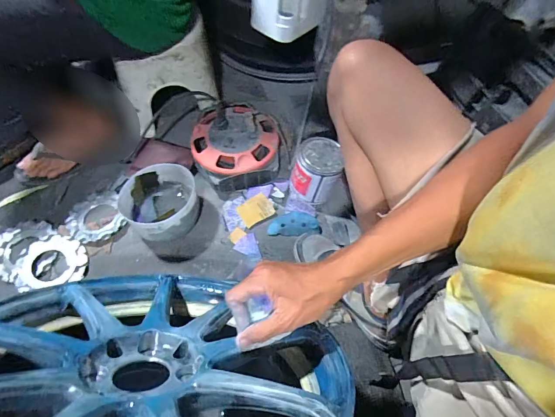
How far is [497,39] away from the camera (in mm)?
709

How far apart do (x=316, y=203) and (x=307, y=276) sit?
42.2cm

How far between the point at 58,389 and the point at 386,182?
0.440 meters

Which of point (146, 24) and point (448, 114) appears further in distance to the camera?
point (146, 24)

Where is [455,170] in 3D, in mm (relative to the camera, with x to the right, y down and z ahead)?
(189, -41, 380)

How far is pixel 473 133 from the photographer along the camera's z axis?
1.485 ft

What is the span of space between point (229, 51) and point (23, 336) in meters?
0.833

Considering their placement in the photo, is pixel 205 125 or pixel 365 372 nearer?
pixel 365 372

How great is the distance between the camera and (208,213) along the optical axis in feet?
2.594

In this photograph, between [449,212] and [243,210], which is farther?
[243,210]

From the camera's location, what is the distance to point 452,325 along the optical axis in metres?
0.359

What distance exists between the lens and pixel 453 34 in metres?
0.753

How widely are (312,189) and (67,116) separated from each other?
0.566 metres

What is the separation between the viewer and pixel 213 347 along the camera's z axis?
15.60 inches

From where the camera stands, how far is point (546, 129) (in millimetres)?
272

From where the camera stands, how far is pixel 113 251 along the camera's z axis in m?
0.750

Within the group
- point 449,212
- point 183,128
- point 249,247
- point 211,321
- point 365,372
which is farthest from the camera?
point 183,128

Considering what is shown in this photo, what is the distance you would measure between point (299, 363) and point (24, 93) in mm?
701

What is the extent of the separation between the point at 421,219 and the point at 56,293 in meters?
0.482

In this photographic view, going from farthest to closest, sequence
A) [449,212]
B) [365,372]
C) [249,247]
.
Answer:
1. [249,247]
2. [365,372]
3. [449,212]

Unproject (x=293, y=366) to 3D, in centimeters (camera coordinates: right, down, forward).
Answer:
(2.0, 19.9, 44.5)

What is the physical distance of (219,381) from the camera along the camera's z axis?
1.095ft

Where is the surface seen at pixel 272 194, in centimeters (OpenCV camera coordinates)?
(-1.2, -3.1, 79.8)
